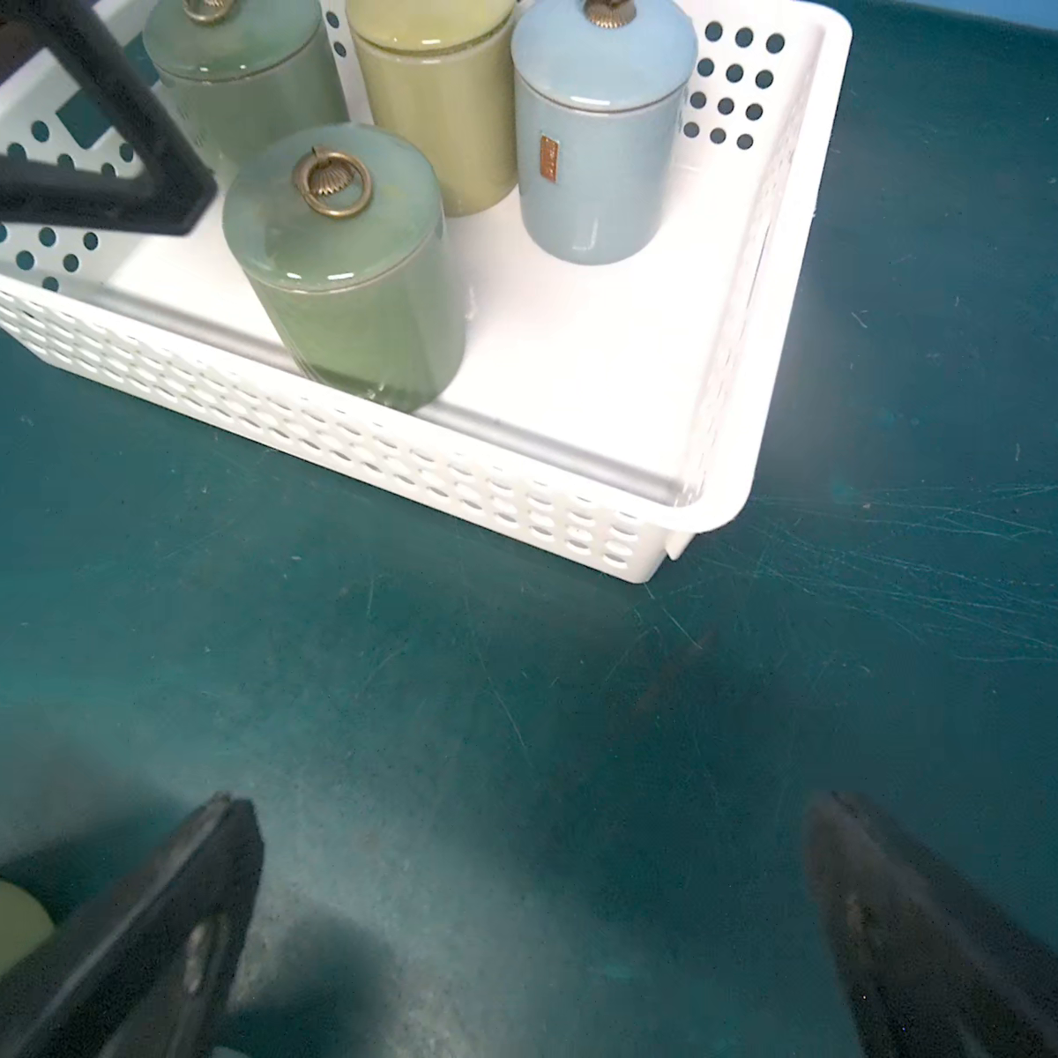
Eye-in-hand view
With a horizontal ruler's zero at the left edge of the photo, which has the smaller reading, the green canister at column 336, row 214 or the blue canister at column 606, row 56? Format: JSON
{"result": "the green canister"}
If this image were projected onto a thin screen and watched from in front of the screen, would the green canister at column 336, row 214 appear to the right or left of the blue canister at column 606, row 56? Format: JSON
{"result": "left"}
